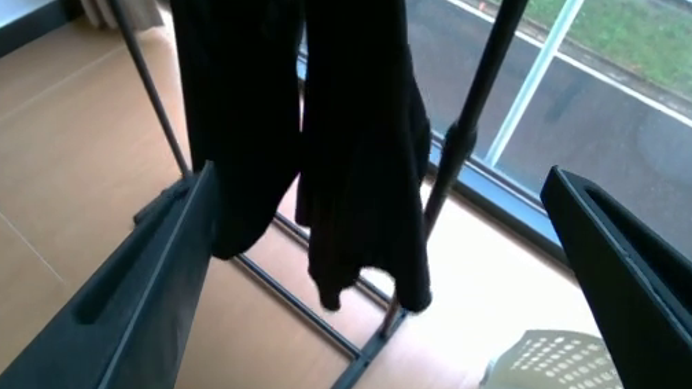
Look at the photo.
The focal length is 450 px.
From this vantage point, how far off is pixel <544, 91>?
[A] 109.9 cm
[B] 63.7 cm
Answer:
[A]
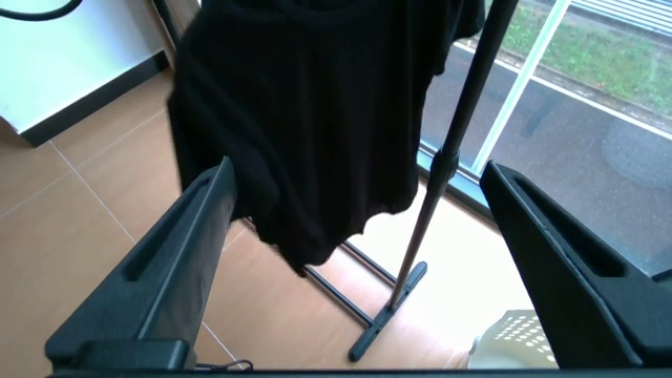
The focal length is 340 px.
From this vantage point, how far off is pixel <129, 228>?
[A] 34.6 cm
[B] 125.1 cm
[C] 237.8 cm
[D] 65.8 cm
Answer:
[B]
